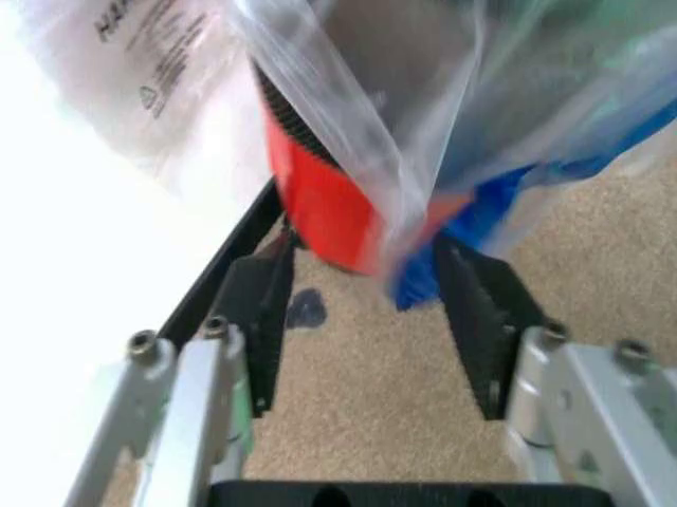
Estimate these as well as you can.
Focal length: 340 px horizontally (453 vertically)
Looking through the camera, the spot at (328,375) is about 440 millimetres away.
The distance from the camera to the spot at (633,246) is 357 millimetres.
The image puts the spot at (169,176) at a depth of 421 millimetres.
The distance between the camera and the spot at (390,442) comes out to 384 millimetres.
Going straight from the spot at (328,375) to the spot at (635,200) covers 382 millimetres.
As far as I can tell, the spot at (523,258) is 399 millimetres from the camera.
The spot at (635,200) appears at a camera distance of 376 millimetres.
